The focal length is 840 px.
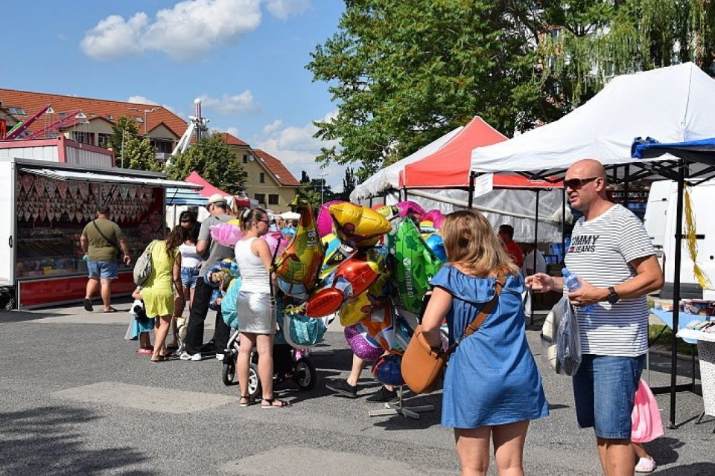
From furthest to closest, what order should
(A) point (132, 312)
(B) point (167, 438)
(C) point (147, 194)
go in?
(C) point (147, 194)
(A) point (132, 312)
(B) point (167, 438)

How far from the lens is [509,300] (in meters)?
4.02

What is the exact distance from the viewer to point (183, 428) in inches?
261

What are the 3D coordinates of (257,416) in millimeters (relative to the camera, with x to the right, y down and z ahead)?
(-840, 1497, 7047)

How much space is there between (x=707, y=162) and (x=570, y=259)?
2783 millimetres

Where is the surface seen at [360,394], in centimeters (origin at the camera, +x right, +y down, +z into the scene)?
(3, 147, 788)

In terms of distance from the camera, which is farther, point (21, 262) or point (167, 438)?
point (21, 262)

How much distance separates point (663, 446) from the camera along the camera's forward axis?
19.8 feet

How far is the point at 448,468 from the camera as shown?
552 centimetres

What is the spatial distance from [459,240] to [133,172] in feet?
52.5

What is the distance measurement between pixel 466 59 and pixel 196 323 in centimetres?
1486

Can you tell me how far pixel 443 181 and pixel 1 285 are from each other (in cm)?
821

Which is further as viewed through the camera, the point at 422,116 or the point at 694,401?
the point at 422,116

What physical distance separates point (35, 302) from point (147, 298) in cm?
695

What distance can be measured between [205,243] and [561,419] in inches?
189

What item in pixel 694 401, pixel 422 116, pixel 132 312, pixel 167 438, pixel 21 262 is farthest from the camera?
pixel 422 116

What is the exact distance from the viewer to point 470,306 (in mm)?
3953

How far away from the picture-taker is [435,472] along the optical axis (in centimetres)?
544

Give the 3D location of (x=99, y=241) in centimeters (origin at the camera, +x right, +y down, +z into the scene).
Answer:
(-463, 6, 1506)

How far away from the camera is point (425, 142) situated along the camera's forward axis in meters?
25.2

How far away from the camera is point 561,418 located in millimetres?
6902

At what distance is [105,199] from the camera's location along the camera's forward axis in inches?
744

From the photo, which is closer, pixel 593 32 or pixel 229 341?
pixel 229 341
